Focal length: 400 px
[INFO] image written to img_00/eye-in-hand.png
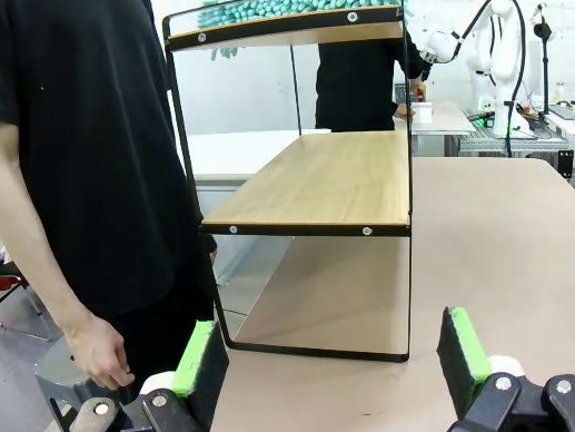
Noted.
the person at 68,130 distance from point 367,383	0.469 m
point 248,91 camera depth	2.784 m
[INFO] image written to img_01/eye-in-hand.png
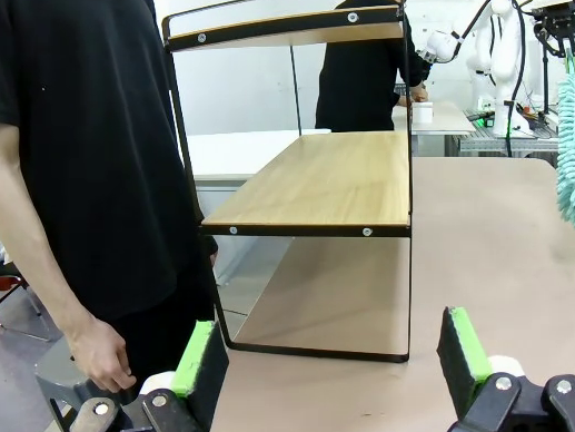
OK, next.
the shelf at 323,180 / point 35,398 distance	1.701 m
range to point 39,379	1.025 m
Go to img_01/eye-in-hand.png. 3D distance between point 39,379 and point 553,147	2.376 m
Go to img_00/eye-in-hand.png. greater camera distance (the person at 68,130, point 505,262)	point 505,262
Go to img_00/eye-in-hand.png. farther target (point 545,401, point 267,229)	point 267,229
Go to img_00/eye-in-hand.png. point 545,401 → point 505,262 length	0.523 m
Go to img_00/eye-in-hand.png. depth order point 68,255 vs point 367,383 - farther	point 68,255
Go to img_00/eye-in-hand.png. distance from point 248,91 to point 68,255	2.479 m
